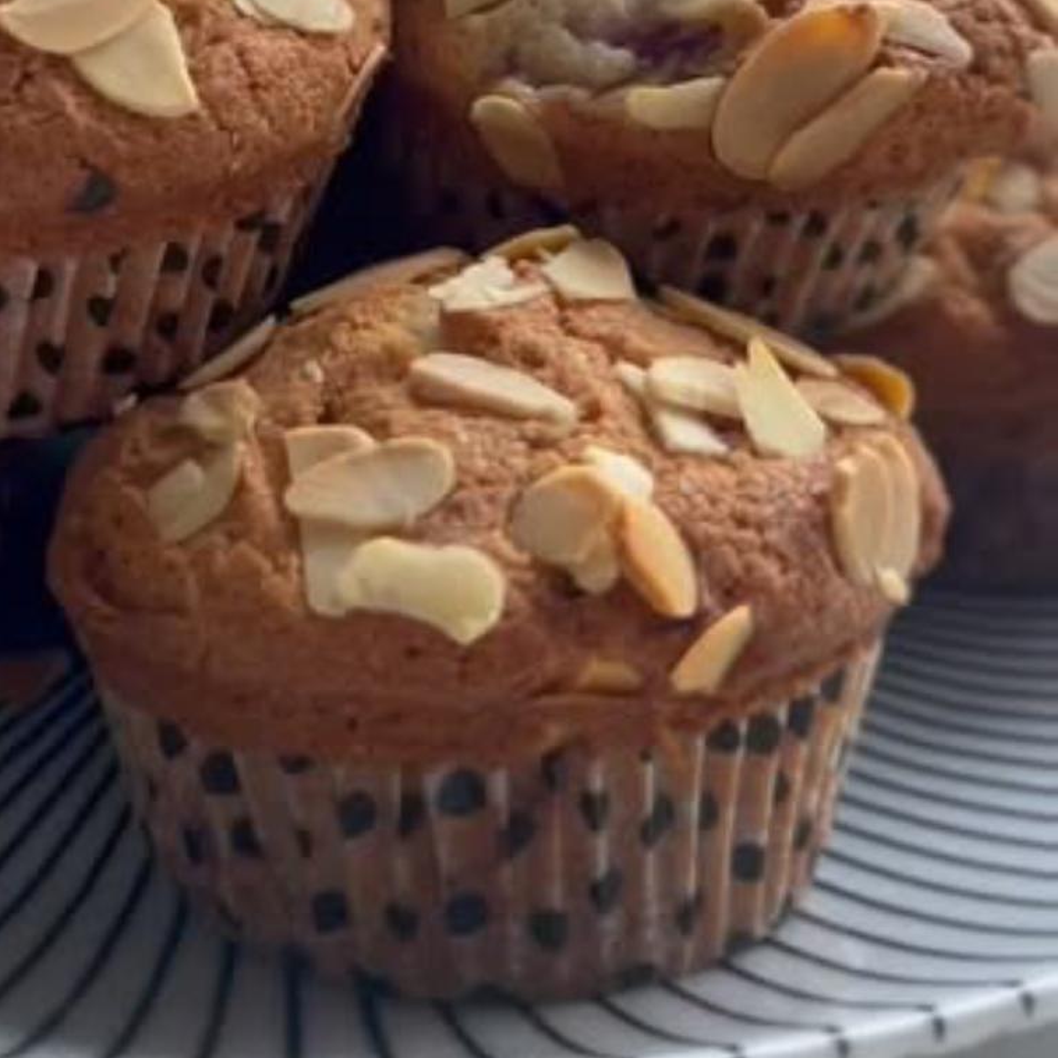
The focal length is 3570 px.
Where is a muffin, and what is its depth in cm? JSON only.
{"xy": [499, 619], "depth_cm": 29.6}
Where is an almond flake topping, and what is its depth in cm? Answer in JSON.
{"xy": [791, 82], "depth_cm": 33.1}
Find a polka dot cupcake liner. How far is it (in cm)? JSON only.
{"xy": [508, 845], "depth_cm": 30.2}
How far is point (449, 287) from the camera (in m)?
0.326
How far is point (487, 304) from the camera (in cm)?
32.2
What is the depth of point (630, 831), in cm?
30.4
